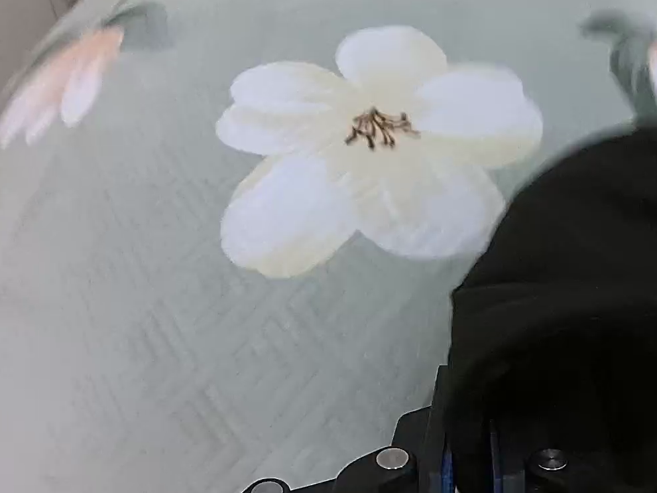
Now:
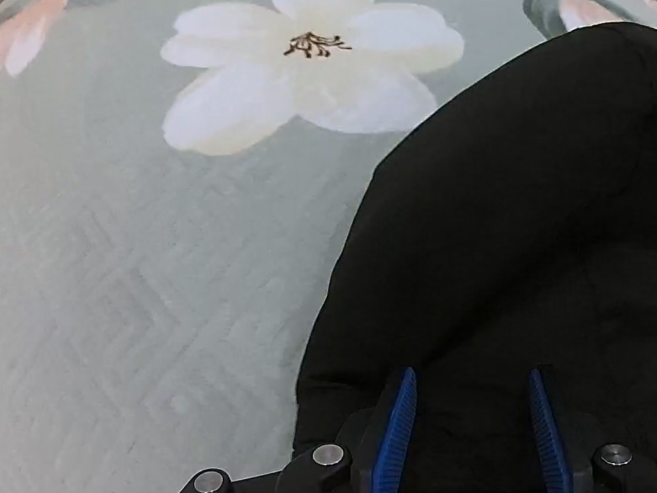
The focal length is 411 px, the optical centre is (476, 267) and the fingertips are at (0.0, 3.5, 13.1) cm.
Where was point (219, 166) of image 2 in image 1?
[278, 292]
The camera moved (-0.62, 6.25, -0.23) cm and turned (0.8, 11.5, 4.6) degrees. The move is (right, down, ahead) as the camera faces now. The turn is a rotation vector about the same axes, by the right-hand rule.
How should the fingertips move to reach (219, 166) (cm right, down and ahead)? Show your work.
In image 1: (278, 292)
Lens distortion: too large to triangulate
Depth by eye ~ 14.4 cm
Right of the camera ~ -10.7 cm
Down from the camera ~ -4.2 cm
From the fingertips = (right, down, depth) - fingertips = (-10.7, -4.2, 14.4) - (0.0, 3.5, 13.1) = (-10.7, -7.7, 1.3) cm
Between the fingers? no
